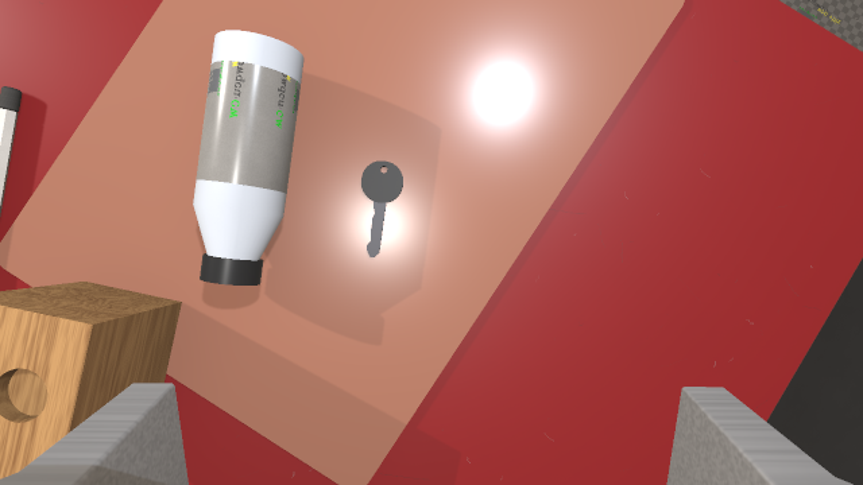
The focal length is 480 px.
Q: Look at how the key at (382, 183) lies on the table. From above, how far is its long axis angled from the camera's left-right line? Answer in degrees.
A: 73
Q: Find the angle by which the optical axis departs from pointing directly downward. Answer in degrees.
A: 1
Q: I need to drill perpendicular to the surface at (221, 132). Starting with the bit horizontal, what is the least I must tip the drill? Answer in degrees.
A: 76
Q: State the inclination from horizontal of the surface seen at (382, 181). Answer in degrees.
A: 0
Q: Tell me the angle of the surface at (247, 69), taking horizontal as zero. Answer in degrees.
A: 8
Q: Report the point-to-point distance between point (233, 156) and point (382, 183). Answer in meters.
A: 0.080
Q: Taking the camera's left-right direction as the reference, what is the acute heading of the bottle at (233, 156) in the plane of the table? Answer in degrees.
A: 83
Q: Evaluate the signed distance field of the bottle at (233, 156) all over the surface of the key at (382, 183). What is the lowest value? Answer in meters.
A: 0.039
